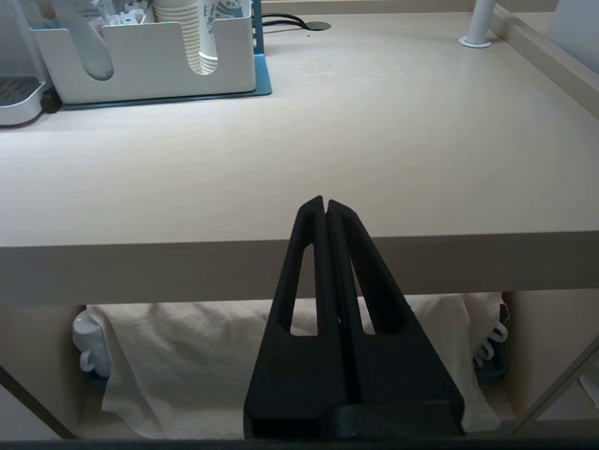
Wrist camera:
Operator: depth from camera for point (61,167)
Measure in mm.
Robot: Estimated at 461 millimeters.
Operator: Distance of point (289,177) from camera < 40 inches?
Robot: yep
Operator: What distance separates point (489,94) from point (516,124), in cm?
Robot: Around 8.6 centimeters.
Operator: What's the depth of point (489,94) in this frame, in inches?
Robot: Depth: 23.3 inches.
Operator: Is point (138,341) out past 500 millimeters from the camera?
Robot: yep
